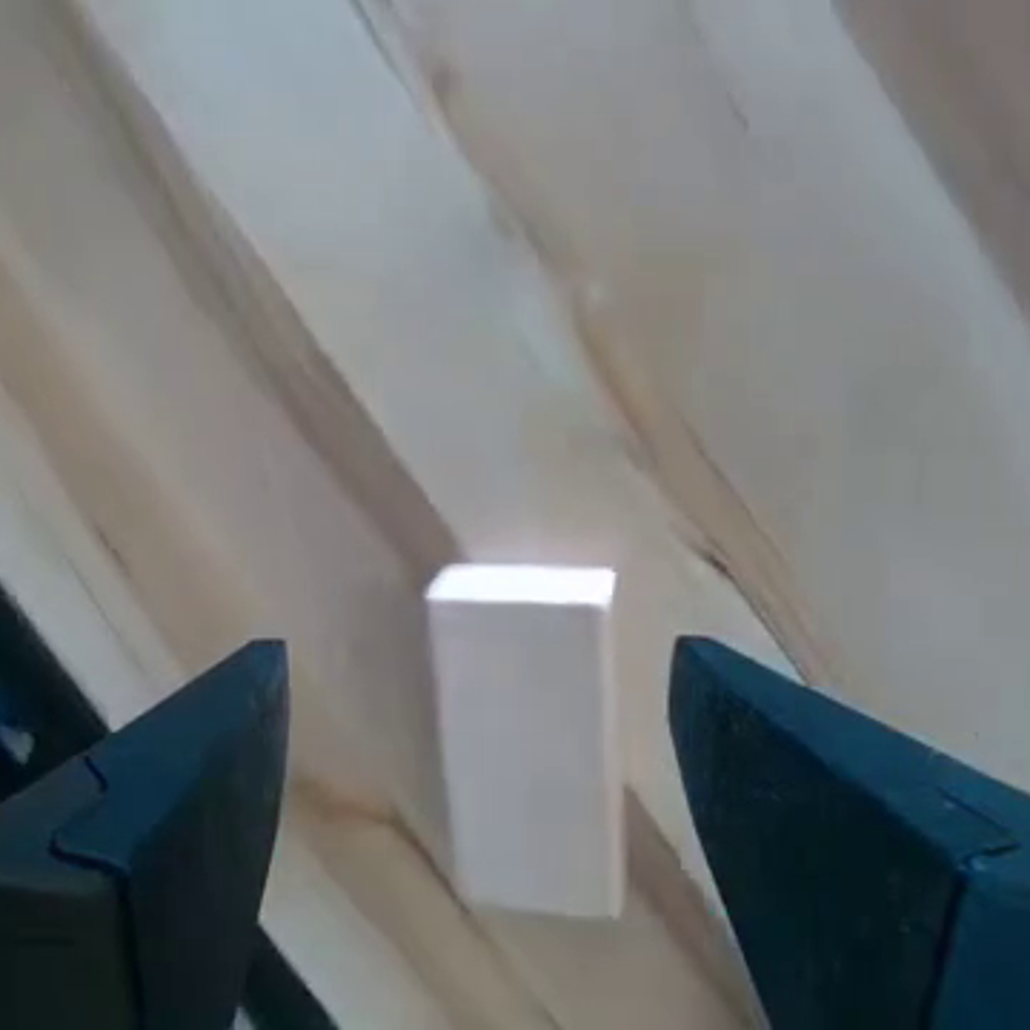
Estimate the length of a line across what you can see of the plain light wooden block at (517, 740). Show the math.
Real span ~ 3.1 cm
Edge pixels: (442, 744), (616, 737)
Span in pixels = sqrt((616 - 442)**2 + (744 - 737)**2) = 174 px
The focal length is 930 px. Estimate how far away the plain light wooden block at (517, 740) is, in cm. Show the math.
Distance from the camera = focal length * real span / span in pixels = 930 * 3.1 / 174 = 16.6 cm
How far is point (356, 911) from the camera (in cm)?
19.6
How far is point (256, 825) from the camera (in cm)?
8.9
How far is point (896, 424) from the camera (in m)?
0.134
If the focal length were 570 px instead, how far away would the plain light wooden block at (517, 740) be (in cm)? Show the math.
Distance from the camera = focal length * real span / span in pixels = 570 * 3.1 / 174 = 10.2 cm
